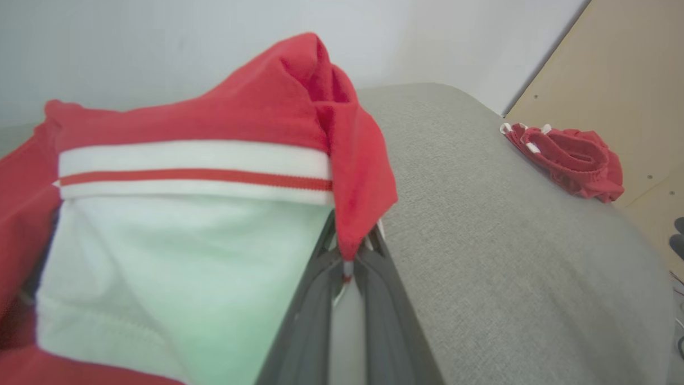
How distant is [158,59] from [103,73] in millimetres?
67

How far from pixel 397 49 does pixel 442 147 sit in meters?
0.319

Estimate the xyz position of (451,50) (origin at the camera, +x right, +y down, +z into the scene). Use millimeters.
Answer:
(269, -348, 672)

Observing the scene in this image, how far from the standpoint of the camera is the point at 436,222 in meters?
0.256

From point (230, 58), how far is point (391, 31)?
0.316 m

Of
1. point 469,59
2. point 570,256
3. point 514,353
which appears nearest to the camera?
point 514,353

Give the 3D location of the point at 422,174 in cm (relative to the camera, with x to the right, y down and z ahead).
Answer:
(9.1, -2.0, 30.6)

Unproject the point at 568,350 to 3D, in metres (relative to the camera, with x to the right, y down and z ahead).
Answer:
(0.188, 0.130, 0.206)

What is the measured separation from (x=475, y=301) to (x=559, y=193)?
311 millimetres

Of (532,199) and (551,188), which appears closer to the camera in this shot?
(532,199)

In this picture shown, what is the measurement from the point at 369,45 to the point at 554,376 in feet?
1.836

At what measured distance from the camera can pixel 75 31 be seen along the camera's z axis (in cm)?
30.0

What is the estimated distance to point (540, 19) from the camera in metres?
0.791

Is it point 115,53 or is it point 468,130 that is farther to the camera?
point 468,130

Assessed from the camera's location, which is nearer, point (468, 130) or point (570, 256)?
point (570, 256)

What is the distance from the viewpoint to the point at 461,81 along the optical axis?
78.0 cm

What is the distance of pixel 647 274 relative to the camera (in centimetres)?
33.0

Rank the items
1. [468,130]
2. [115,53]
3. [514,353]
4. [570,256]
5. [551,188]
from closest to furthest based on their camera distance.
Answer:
[514,353], [570,256], [115,53], [551,188], [468,130]

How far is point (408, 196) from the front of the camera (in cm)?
26.9

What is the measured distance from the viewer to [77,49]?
31.0 cm

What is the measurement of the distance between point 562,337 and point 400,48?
568 millimetres

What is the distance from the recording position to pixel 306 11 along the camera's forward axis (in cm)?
43.4

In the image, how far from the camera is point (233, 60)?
0.420 metres
